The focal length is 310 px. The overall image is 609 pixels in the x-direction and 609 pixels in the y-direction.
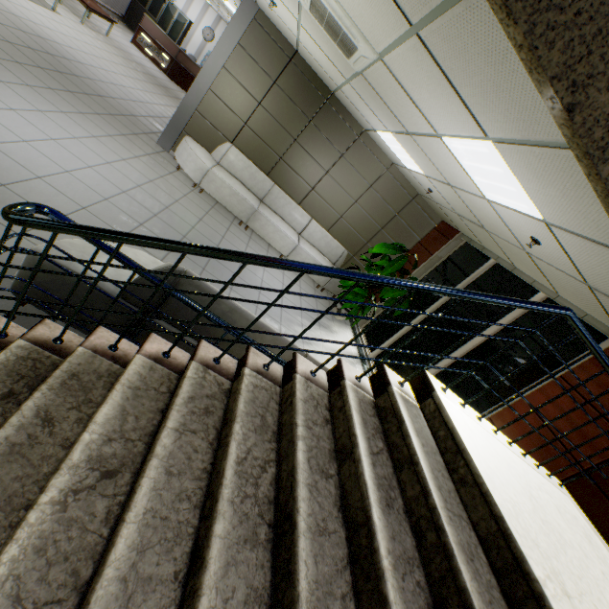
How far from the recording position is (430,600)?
1.27 m

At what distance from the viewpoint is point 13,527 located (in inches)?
47.5

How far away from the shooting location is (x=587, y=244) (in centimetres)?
252

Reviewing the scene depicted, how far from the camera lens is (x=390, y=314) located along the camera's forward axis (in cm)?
754

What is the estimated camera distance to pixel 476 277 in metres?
6.10

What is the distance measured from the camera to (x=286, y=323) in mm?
5284

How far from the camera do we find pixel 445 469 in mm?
1828

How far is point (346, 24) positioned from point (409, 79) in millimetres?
813

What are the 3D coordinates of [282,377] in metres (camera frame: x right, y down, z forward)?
(-0.16, 0.53, 2.23)

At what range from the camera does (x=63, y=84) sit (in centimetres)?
548

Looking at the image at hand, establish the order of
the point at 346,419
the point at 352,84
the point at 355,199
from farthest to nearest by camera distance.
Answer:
the point at 355,199, the point at 352,84, the point at 346,419

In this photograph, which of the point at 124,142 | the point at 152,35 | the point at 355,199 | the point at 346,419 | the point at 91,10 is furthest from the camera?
the point at 152,35

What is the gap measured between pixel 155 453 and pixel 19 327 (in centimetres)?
148

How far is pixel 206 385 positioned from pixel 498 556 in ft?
5.68

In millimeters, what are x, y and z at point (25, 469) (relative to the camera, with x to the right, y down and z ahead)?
(-1222, 724, 1341)

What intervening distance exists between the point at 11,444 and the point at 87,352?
2.05 ft

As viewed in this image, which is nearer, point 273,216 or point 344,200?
point 273,216

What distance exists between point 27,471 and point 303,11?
5.13m

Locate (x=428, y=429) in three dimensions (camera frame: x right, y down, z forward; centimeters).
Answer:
(84, 85, 208)

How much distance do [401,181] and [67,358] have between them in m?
7.46

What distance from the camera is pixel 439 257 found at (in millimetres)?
7245

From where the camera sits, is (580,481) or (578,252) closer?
(578,252)

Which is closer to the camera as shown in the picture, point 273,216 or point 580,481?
point 580,481
